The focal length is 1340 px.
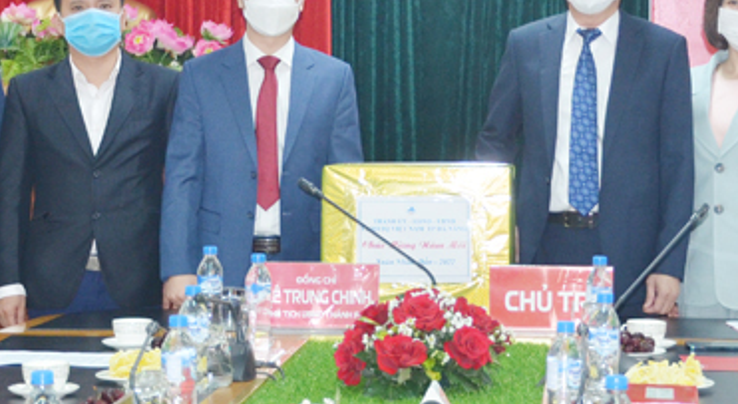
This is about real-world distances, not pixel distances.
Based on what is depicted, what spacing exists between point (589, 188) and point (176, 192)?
111cm

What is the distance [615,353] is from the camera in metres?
2.36

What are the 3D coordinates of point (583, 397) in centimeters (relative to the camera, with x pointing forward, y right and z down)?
(195, 32, 29)

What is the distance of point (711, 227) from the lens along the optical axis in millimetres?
3543

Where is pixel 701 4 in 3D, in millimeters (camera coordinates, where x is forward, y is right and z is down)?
(5259, 1326, -788)

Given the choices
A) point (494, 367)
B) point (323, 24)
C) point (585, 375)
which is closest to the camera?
point (585, 375)

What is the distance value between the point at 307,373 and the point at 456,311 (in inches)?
14.4

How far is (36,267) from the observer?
3759mm

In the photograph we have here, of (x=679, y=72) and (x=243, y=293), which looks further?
(x=679, y=72)

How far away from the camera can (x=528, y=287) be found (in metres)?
3.11

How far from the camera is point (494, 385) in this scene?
8.45 feet

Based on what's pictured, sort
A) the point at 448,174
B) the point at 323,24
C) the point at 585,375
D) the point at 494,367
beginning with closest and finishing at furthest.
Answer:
1. the point at 585,375
2. the point at 494,367
3. the point at 448,174
4. the point at 323,24

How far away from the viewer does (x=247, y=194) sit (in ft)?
12.0

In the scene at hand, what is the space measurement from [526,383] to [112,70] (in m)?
1.80

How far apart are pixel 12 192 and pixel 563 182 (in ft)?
4.92

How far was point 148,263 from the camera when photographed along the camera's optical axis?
3770 mm

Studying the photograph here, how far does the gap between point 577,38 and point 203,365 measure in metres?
1.66

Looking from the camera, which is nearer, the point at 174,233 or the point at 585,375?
the point at 585,375

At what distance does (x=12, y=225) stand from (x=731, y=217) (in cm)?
193

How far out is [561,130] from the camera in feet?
12.1

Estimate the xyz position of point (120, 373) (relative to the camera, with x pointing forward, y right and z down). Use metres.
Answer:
(2.51, -0.45, 0.31)

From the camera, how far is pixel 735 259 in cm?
350

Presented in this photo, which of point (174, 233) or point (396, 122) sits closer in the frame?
point (174, 233)
